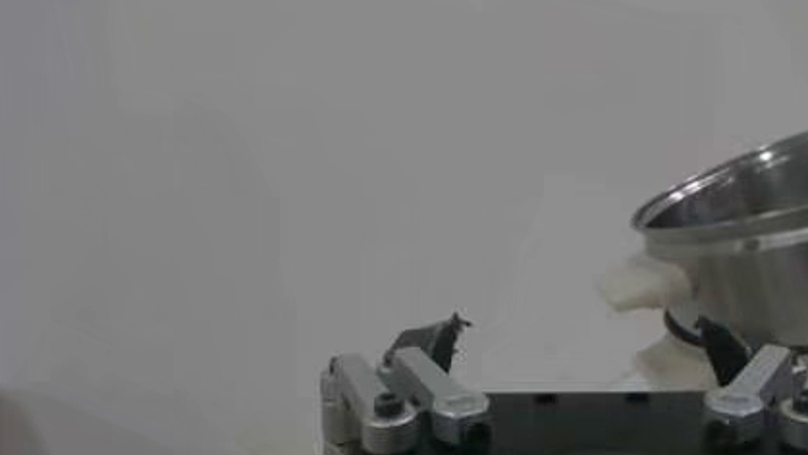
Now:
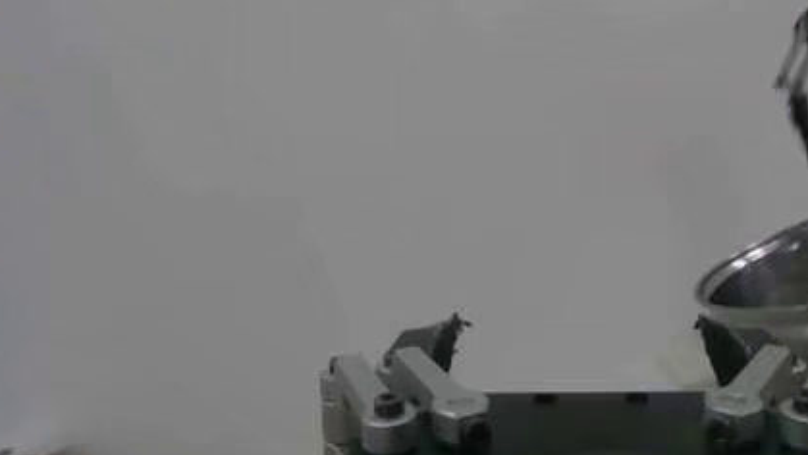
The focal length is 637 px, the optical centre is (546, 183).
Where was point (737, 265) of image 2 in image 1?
[675, 197]
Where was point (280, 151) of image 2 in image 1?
[216, 88]
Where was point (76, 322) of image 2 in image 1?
out of view
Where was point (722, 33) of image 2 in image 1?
out of view
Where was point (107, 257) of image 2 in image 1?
[31, 198]
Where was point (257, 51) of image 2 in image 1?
out of view
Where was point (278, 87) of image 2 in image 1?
[212, 22]
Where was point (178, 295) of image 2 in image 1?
[111, 237]
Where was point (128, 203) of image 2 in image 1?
[52, 141]
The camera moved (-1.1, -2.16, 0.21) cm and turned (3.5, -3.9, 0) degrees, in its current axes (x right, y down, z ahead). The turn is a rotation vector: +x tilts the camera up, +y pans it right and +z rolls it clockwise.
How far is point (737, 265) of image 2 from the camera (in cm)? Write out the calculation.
In image 1: (675, 197)
Lens distortion: small
Without the rotation = (675, 197) rotated by (-3.5, 3.9, 0) degrees = (721, 237)
Shift in y = 237 - 265 = -28 px
Pixels from centre = 237 - 183 = 54 px
Depth = (focal length * move down - pixels from centre * move ahead) / shift = (637 * (-2.16) - 54 * 0.21) / (-28) = (-1375.92 - 11.34) / (-28) = -1387.26 / (-28) = 49.5 cm
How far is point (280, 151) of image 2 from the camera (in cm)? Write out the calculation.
In image 1: (216, 88)
Lens distortion: small
Without the rotation = (216, 88) rotated by (-3.5, 3.9, 0) degrees = (271, 130)
Shift in y = 130 - 151 = -21 px
Pixels from centre = 130 - 183 = -53 px
Depth = (focal length * move down - pixels from centre * move ahead) / shift = (637 * (-2.16) - (-53) * 0.21) / (-21) = (-1375.92 - (-11.13)) / (-21) = -1364.79 / (-21) = 65.0 cm
